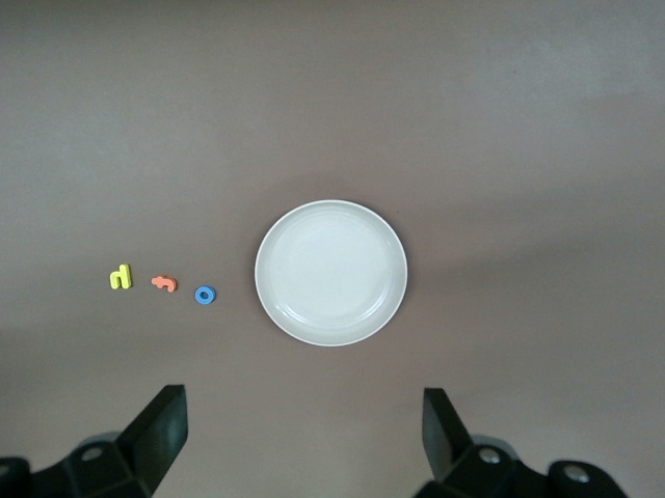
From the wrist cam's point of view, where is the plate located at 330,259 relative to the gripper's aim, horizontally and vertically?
That's 0.9 centimetres to the right and 0.4 centimetres up.
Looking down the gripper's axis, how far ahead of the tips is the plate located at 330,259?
About 37.9 centimetres, forward only.
